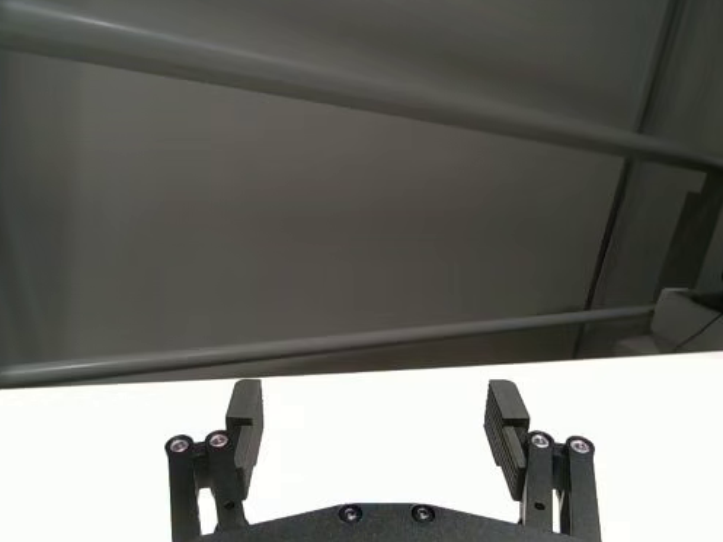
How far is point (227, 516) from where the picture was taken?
5.30 inches

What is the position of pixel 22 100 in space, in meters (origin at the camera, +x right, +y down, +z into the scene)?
(-0.407, -0.204, 0.659)

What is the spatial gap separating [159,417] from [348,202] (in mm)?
648

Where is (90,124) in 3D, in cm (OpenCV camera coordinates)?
(-34.1, -18.5, 69.7)

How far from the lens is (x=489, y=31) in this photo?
1.020 m

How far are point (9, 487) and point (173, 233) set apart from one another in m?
0.562

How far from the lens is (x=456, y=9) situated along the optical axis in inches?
37.92

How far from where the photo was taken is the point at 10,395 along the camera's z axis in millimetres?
342

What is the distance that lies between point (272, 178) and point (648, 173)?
105.1 centimetres

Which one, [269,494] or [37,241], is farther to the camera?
[37,241]

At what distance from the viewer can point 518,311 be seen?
1.335m

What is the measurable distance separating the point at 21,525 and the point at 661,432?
45.1 cm

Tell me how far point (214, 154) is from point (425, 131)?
1.273 feet

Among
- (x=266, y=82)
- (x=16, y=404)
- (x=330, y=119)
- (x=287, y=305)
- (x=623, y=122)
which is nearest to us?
(x=16, y=404)

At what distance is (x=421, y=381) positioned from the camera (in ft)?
1.559

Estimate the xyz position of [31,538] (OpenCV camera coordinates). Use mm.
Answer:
(-144, 117, 249)

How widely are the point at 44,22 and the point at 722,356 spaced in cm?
79.7

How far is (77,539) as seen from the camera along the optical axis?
0.255 meters

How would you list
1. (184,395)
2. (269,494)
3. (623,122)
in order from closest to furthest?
(269,494) < (184,395) < (623,122)

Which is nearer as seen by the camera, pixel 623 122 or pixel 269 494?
pixel 269 494

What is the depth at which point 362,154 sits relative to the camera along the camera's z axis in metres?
0.943

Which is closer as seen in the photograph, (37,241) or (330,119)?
(37,241)

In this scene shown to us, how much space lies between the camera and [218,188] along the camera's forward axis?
2.689 ft
